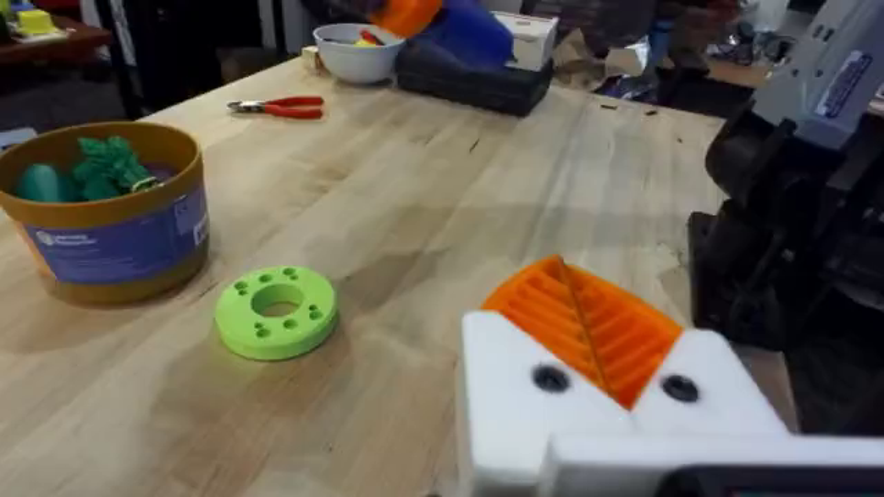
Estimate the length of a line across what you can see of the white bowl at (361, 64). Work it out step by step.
Actual span ≈ 12.3 cm
Opposite edges: (319, 53), (397, 53)
Apparent span = 397 − 319 = 78 px
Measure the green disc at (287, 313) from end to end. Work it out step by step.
Actual span ≈ 8.6 cm
Opposite edges: (216, 313), (336, 313)
Apparent span = 336 − 216 = 120 px
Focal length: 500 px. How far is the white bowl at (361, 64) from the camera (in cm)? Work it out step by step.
Distance = focal length × actual span / apparent span = 500 × 12.3 / 78 = 78.8 cm
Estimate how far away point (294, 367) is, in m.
0.356
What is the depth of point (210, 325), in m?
0.383
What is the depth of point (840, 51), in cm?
33.7
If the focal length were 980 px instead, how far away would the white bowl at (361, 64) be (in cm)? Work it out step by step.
Distance = focal length × actual span / apparent span = 980 × 12.3 / 78 = 154.5 cm
